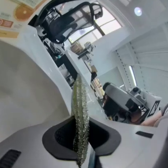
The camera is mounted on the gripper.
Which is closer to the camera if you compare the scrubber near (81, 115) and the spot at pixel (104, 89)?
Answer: scrubber near (81, 115)
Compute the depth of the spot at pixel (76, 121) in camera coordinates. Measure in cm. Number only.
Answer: 7.3
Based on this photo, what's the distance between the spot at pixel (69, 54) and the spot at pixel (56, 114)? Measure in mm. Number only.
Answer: 505
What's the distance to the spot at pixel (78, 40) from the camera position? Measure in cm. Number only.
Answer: 417.3
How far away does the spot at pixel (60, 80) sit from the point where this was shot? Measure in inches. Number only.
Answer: 6.8
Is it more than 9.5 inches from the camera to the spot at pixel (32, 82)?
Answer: no
